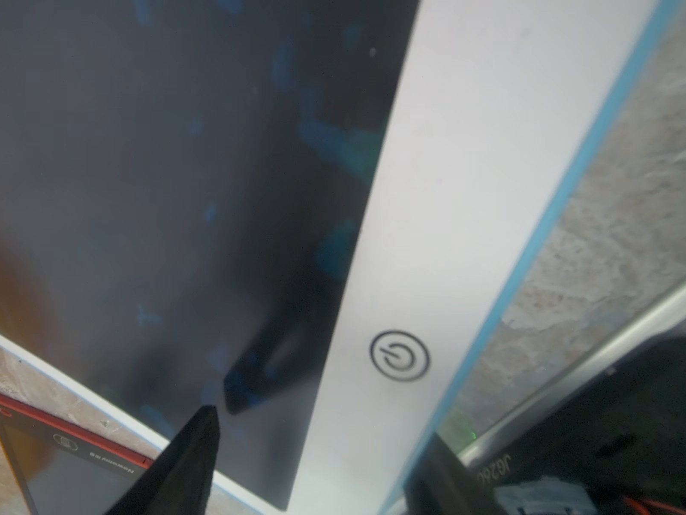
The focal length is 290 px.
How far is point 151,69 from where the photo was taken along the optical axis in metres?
0.068

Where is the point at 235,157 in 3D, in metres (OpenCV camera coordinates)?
(-0.028, -0.024, 0.071)

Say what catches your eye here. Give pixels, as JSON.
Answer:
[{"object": "power button", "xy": [399, 356]}]

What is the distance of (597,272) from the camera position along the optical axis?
134 millimetres

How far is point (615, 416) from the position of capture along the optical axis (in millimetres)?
152

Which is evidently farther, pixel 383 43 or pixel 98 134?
pixel 98 134

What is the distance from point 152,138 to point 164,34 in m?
0.024

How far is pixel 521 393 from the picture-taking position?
164 mm

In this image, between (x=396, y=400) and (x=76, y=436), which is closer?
(x=396, y=400)

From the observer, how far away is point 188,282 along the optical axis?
0.091 meters

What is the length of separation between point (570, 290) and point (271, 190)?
138 millimetres

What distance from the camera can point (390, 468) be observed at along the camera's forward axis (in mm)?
89

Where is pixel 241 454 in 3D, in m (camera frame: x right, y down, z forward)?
(-0.042, 0.074, 0.113)

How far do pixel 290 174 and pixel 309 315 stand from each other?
3.7 cm

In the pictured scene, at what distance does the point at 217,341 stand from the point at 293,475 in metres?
0.055

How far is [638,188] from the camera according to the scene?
0.395 feet

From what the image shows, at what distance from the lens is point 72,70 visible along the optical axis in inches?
2.84

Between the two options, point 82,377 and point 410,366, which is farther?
point 82,377
